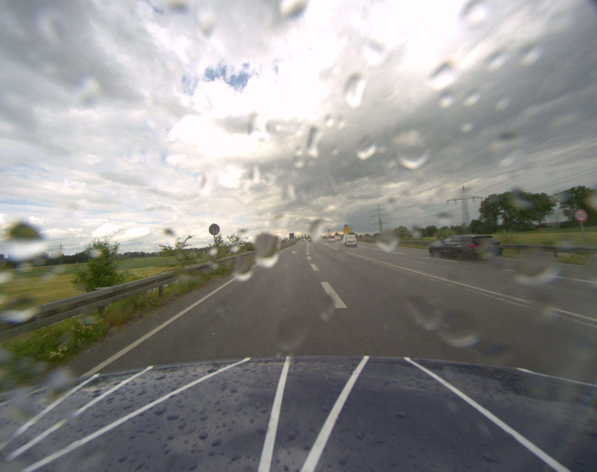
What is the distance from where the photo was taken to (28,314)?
18.9 meters

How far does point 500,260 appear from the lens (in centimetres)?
1119

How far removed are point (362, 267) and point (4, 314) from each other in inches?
1149

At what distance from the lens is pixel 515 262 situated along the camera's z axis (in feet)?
34.6

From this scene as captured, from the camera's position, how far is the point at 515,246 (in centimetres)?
1103

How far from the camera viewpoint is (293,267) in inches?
522

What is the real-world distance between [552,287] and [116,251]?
19771mm

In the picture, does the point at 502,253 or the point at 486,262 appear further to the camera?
the point at 486,262

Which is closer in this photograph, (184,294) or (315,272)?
(184,294)

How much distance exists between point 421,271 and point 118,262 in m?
16.9

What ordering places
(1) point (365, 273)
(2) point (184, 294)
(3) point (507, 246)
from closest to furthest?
(2) point (184, 294)
(1) point (365, 273)
(3) point (507, 246)

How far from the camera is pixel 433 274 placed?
9694 millimetres

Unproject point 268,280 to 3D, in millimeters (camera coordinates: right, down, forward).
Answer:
(-1262, 1789, 9270)

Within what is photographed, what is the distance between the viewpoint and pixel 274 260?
1780 cm

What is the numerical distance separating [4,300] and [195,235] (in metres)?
24.0

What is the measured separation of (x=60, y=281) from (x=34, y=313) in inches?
1368

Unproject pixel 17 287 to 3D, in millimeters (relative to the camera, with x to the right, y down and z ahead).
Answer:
(-50920, 9188, 39218)

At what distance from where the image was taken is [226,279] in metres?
10.0

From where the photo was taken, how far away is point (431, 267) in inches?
452

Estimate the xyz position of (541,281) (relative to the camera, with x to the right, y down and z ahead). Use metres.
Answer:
(7.93, 1.51, 7.88)

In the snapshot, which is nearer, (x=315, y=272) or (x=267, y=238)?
(x=315, y=272)

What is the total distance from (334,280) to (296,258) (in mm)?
10235

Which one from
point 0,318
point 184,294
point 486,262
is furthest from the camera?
point 0,318
